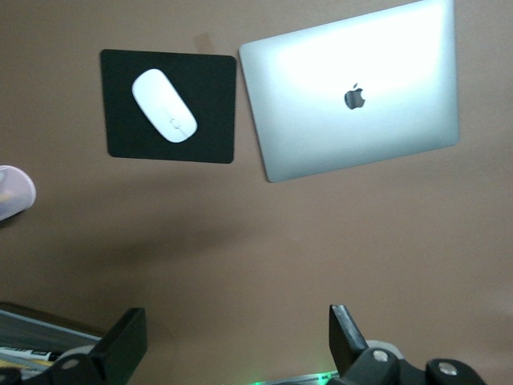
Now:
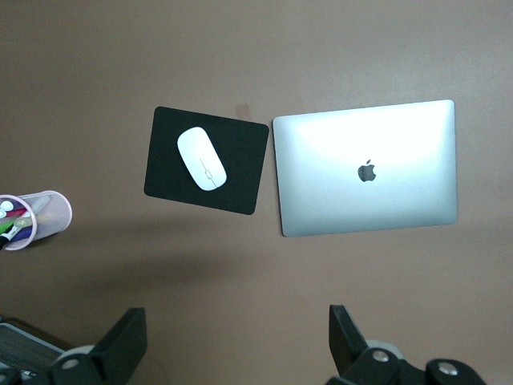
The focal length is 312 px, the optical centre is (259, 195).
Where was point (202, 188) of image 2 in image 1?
[171, 140]
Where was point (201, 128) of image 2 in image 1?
[158, 70]
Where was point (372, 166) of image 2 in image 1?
[359, 90]
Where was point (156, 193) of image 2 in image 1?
[122, 153]
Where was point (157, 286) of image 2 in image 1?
[143, 252]
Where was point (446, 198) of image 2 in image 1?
[445, 117]
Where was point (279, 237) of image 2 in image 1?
[264, 183]
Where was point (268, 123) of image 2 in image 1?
[235, 53]
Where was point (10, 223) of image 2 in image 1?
out of view
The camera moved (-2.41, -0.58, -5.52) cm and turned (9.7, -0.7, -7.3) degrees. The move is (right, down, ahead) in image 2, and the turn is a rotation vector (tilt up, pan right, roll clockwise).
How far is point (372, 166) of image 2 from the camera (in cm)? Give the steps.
In image 1: (359, 90)
Lens distortion: small
Without the rotation = (359, 90) rotated by (-9.7, 0.7, 7.3) degrees = (368, 159)
Parallax in y = 159 - 166 = -7 px, too small to triangulate
Depth by eye ~ 53.1 cm
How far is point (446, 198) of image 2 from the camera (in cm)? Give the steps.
In image 1: (445, 117)
Lens distortion: small
Without the rotation = (445, 117) rotated by (-9.7, 0.7, 7.3) degrees = (451, 195)
Parallax in x = 451 - 446 = 5 px, too small to triangulate
Depth by eye ~ 53.0 cm
